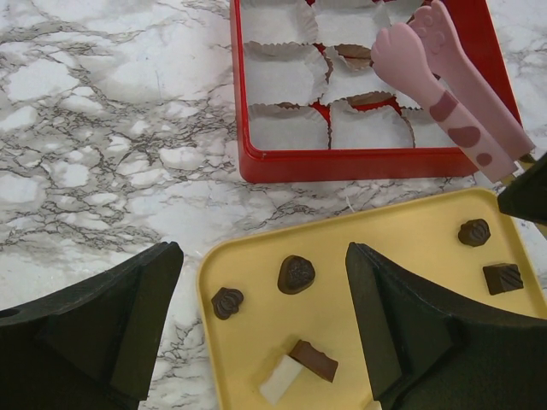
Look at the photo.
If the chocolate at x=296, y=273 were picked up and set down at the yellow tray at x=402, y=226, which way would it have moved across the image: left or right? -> right
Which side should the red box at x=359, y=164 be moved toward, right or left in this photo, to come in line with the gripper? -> left
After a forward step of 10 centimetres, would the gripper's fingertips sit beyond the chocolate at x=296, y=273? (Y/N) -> Y
